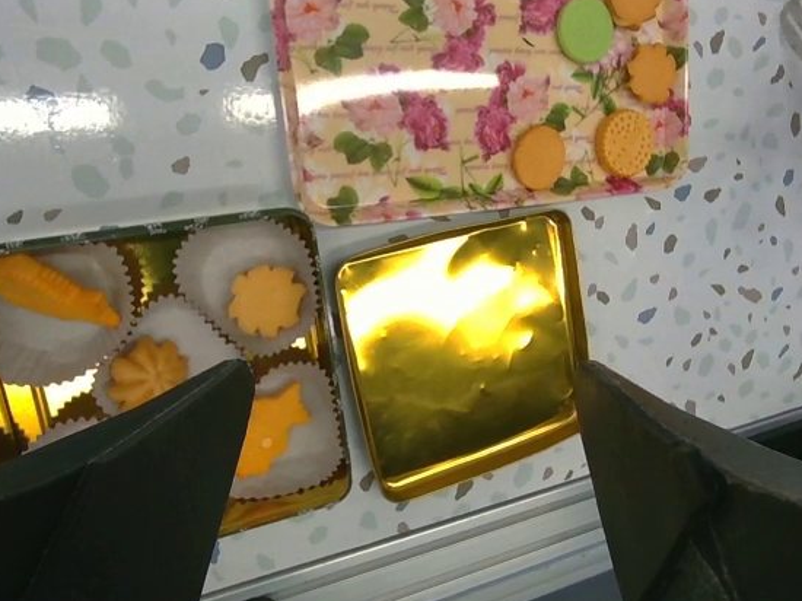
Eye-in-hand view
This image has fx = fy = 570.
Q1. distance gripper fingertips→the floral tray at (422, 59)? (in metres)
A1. approx. 0.263 m

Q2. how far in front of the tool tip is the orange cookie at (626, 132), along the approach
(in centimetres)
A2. approx. 26.7 cm

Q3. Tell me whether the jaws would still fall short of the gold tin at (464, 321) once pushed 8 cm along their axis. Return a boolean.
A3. true

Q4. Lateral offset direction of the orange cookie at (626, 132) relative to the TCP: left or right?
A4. right

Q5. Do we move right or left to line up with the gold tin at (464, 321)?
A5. right

